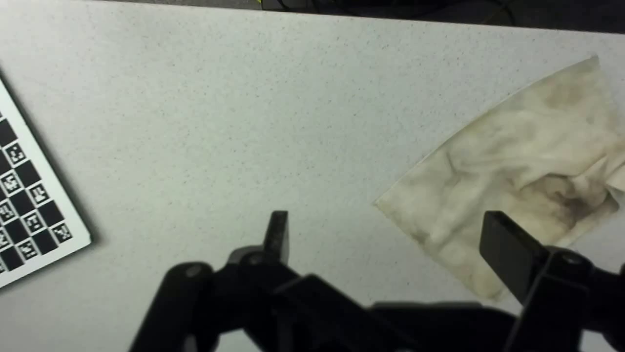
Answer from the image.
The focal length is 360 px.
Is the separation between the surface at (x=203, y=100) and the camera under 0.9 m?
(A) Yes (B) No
(A) Yes
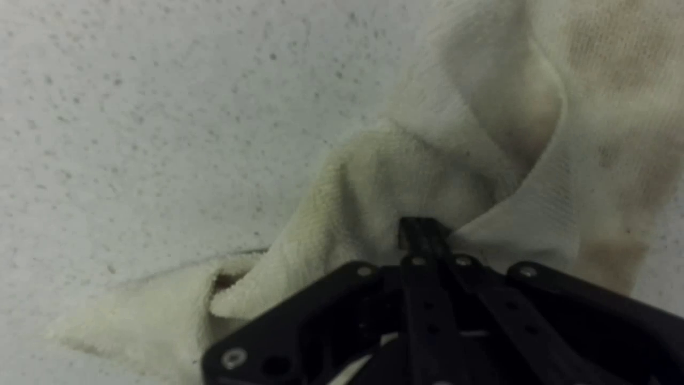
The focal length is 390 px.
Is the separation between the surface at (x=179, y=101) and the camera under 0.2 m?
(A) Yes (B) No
(A) Yes
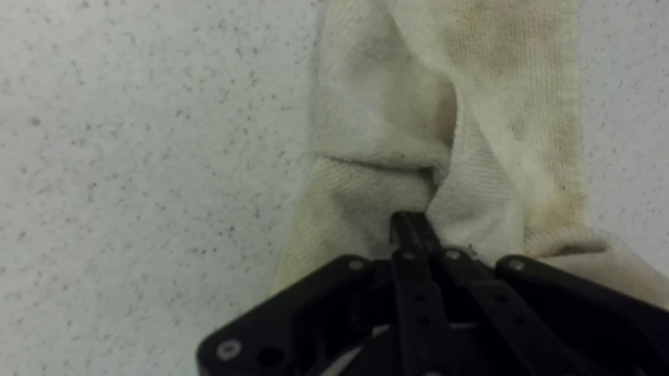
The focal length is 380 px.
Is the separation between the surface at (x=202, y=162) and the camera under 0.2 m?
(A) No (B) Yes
(B) Yes
